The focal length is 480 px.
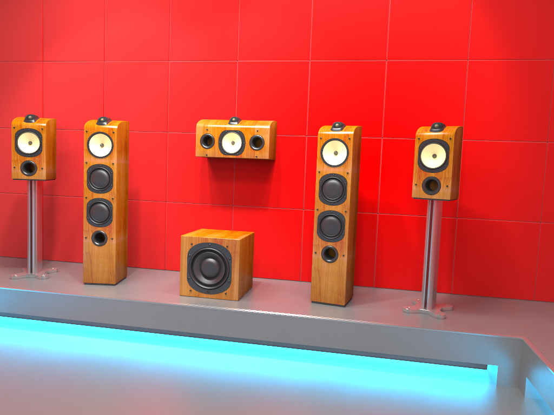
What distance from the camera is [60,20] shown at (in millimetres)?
3523

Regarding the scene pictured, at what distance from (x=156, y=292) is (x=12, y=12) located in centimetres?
244

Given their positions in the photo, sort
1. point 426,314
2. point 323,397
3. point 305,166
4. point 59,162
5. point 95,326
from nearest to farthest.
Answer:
point 323,397 → point 426,314 → point 95,326 → point 305,166 → point 59,162

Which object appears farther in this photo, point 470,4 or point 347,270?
point 470,4

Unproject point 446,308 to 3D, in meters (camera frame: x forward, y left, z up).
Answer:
(2.75, -0.97, -0.58)

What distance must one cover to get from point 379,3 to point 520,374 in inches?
91.2

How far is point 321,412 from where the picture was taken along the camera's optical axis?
2.04m

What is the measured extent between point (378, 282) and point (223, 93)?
5.50 feet

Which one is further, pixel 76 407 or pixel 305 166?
pixel 305 166

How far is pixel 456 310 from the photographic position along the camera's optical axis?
2.76m

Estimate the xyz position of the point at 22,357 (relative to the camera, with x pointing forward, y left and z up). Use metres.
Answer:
(2.47, 1.31, -0.77)

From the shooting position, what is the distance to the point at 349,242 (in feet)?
9.00

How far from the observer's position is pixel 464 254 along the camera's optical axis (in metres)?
3.10

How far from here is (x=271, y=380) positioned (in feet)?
7.61

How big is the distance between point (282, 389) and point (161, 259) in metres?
1.62

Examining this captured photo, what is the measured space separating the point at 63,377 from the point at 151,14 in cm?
244

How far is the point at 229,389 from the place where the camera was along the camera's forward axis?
2.21m

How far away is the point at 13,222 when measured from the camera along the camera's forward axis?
12.2 ft

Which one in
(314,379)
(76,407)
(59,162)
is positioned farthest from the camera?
(59,162)

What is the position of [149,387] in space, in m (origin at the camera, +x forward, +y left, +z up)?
(2.19, 0.58, -0.83)

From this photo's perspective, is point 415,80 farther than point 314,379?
Yes

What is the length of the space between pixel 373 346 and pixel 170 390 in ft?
3.37

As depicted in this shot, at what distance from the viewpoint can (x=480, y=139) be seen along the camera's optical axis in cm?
303
